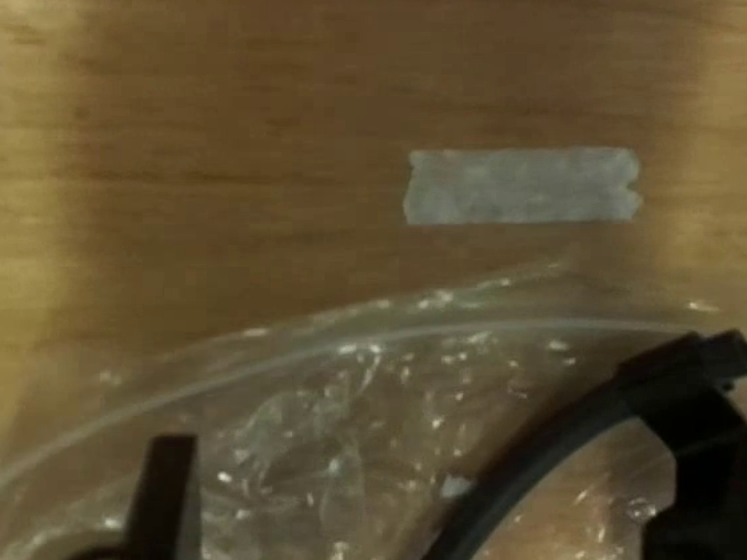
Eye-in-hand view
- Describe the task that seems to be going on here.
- It may involve handling a clear plastic bag on a wooden surface, but the exact task isn't clear.
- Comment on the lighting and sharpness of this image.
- Dim, warm lighting; somewhat blurry.
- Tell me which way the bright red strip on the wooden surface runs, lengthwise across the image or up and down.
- It runs across, but it's pale grey, not red.
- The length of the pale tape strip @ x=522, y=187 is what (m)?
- 0.040m
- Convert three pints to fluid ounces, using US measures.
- Three US pints equal 48 US fluid ounces.
